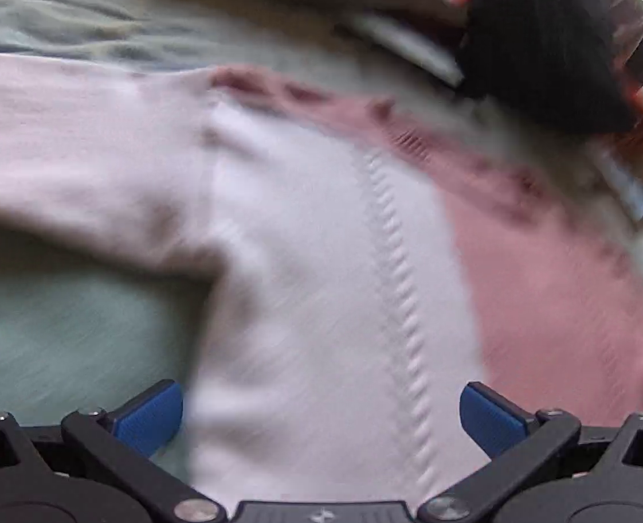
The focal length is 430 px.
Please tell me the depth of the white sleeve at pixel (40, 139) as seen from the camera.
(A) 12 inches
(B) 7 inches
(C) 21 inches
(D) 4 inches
B
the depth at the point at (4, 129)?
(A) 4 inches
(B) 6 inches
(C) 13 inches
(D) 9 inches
B
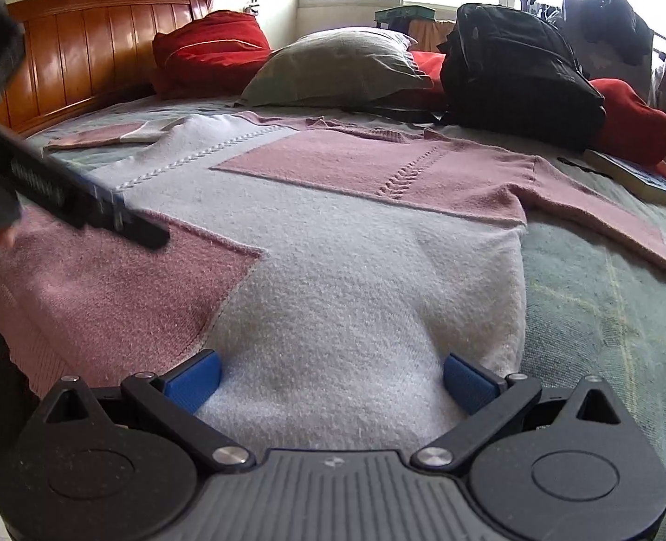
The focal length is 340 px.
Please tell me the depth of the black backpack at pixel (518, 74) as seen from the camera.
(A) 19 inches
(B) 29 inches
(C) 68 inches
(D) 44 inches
A
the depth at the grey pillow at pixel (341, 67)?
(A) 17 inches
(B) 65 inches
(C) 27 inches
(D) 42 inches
C
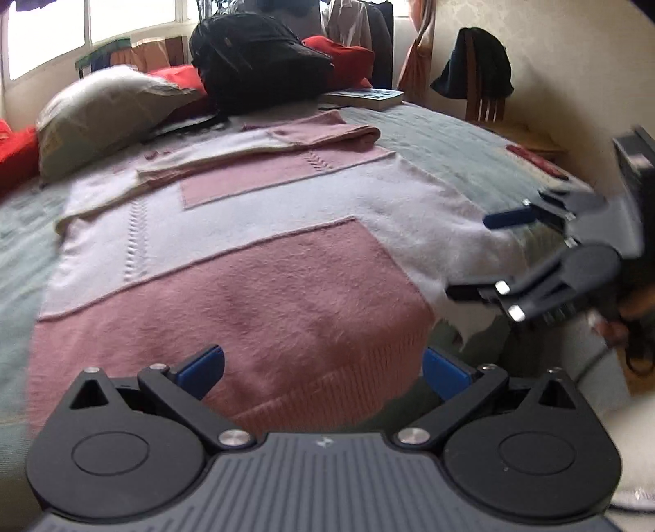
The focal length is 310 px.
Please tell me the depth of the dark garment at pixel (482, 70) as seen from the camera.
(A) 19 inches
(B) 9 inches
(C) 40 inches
C
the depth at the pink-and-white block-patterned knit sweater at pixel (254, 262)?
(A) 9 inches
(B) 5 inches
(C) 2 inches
A
